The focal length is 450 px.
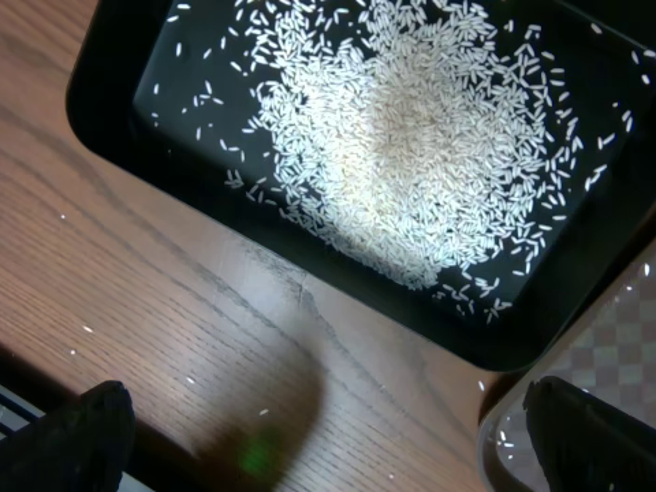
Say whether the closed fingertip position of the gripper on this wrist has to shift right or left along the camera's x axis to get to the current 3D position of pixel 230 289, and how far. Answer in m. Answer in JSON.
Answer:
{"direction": "left", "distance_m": 0.059}

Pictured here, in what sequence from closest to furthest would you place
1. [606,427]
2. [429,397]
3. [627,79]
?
[606,427]
[627,79]
[429,397]

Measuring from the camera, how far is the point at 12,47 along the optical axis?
0.845 feet

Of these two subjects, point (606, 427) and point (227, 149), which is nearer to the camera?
point (606, 427)

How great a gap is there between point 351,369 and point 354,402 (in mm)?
22

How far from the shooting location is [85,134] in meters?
0.238

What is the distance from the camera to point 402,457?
0.926 feet

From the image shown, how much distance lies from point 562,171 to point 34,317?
0.336m

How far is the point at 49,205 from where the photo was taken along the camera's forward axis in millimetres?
275

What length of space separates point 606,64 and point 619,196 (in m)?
0.066

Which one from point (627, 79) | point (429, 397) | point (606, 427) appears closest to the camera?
point (606, 427)

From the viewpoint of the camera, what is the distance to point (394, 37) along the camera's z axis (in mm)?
231

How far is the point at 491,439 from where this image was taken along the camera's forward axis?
0.880ft

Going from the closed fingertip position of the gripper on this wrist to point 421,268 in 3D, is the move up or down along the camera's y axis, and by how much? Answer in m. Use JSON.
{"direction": "up", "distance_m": 0.021}

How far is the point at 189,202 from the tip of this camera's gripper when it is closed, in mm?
161

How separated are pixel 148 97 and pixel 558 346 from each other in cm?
27.4

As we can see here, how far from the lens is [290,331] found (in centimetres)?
27.4

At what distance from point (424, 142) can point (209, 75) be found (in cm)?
12.4

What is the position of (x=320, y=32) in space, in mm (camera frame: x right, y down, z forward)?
(-4, -113, 235)

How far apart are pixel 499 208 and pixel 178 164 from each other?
18.3 cm

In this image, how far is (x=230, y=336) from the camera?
0.279 metres

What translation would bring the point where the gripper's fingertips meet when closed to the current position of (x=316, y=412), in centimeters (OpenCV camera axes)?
(-0.6, 7.2, 18.8)

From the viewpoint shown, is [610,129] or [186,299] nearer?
[610,129]

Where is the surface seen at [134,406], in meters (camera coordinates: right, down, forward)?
(-0.131, 0.108, 0.297)

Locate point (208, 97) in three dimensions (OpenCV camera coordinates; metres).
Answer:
(-0.068, -0.084, 0.249)

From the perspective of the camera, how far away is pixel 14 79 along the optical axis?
0.857 feet
